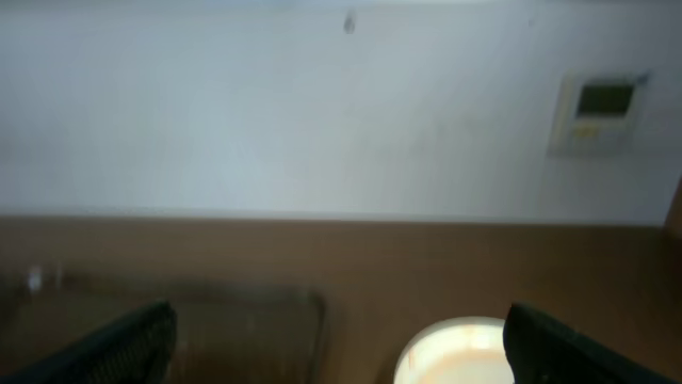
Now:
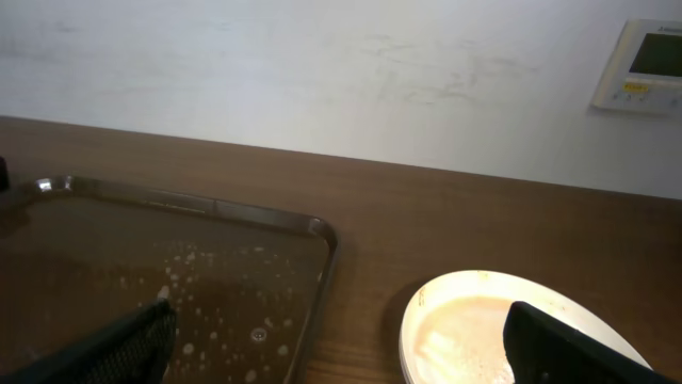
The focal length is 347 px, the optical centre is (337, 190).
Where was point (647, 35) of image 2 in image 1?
[583, 86]
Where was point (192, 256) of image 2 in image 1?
[185, 342]
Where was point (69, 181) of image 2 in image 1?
[60, 278]
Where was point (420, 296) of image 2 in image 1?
[409, 358]
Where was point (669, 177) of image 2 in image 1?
[635, 207]
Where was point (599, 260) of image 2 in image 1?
[581, 298]
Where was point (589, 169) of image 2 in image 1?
[561, 206]
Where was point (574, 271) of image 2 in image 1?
[559, 313]
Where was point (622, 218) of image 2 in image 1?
[599, 251]
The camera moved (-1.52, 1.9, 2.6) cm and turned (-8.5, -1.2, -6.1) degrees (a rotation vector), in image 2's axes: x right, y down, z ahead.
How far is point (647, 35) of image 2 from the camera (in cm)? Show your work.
In image 1: (583, 86)
Lens distortion: small
With the camera's turn undone = (583, 86) rotated by (8.5, 1.2, 6.1) degrees = (621, 55)
Disparity in x = 621 − 647 = -26 px
Pixels from centre = 621 − 337 = 284 px
Depth = (focal length × move right − pixels from centre × move ahead) / disparity = (347 × (-1.52) − 284 × 2.6) / (-26) = (-527.44 − 738.4) / (-26) = -1265.84 / (-26) = 48.7 cm
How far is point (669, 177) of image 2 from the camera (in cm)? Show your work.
In image 1: (635, 207)
Lens distortion: small
With the camera's turn undone = (635, 207) rotated by (8.5, 1.2, 6.1) degrees = (646, 188)
Disparity in x = 646 − 669 = -23 px
Pixels from centre = 646 − 337 = 309 px
Depth = (focal length × move right − pixels from centre × move ahead) / disparity = (347 × (-1.52) − 309 × 2.6) / (-23) = (-527.44 − 803.4) / (-23) = -1330.84 / (-23) = 57.9 cm
